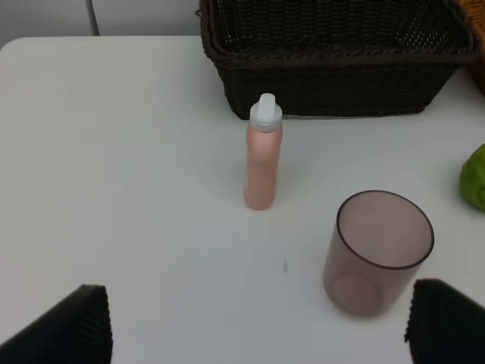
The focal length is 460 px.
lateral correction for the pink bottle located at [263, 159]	right
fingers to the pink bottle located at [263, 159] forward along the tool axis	0.288 metres
